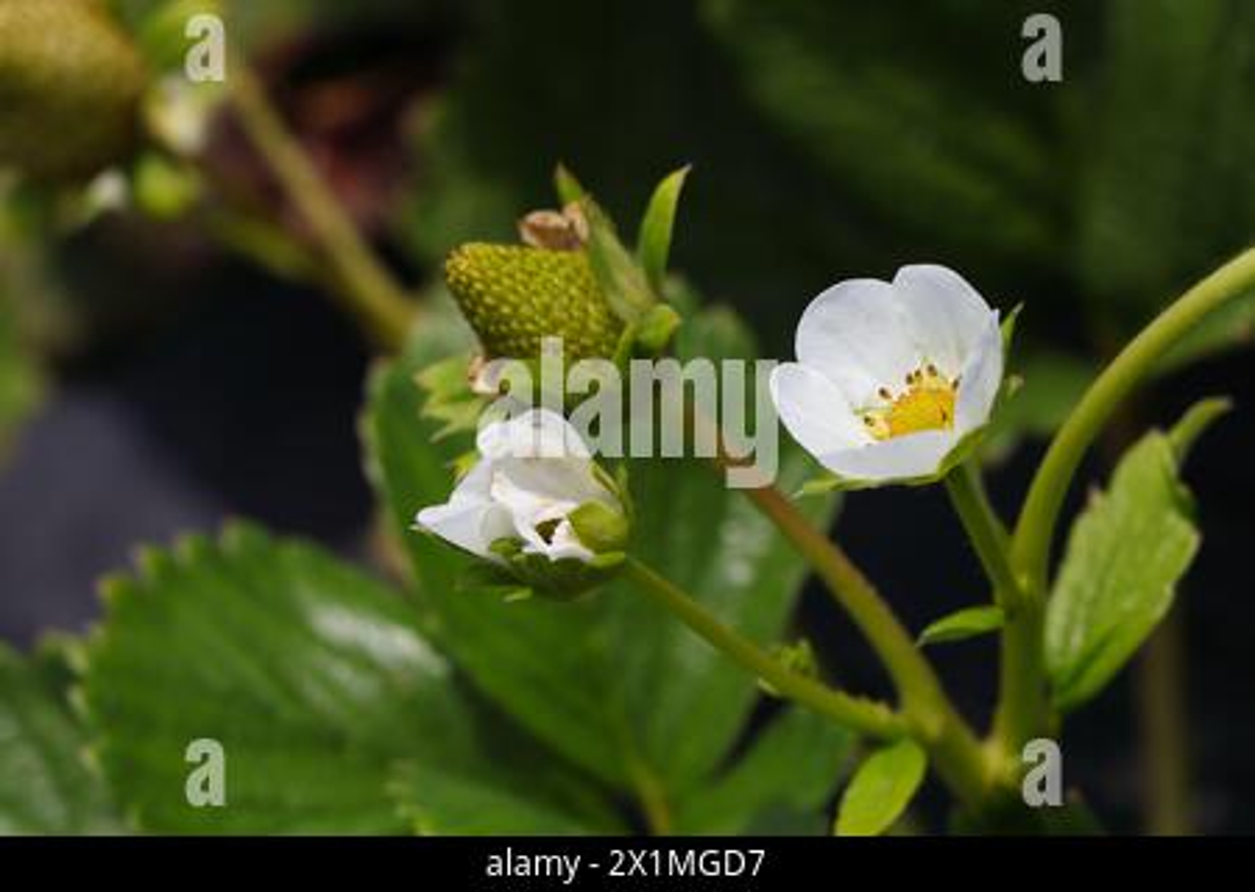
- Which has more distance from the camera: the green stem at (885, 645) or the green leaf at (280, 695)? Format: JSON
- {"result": "green leaf"}
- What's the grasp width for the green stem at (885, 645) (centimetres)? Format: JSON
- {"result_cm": 0.3}
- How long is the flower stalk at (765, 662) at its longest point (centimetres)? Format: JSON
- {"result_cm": 2.3}
